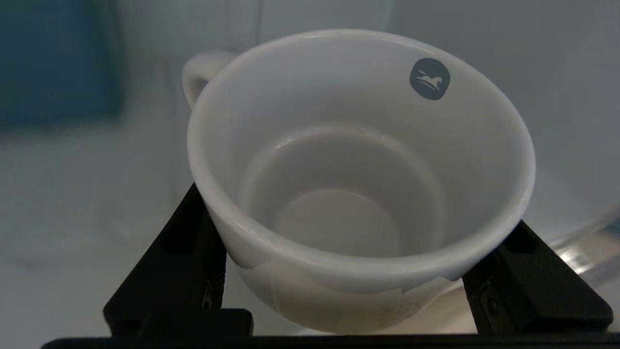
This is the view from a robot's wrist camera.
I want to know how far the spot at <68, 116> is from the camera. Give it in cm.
~19.0 centimeters

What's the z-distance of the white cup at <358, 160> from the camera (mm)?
~135 millimeters

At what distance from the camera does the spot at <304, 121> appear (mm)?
~127 millimeters

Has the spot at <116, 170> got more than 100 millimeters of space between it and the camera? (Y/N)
Y

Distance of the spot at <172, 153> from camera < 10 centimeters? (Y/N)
N

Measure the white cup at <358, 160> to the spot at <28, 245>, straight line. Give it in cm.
~15.9 centimeters

